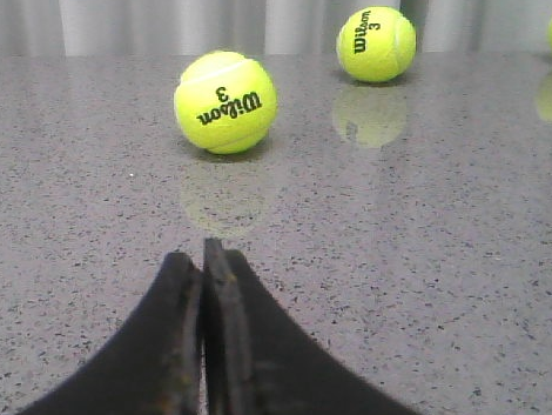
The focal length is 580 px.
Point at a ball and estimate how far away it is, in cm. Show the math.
Location: (376, 44)
Edge pixels: (336, 44), (415, 44)
Span in the image = 415 - 336 = 79 px
Actual span ~ 6.6 cm
Distance = focal length * actual span / span in the image = 580 * 6.6 / 79 = 48.5 cm
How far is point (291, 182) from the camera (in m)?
0.345
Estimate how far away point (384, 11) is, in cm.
50.6
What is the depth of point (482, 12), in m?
0.639
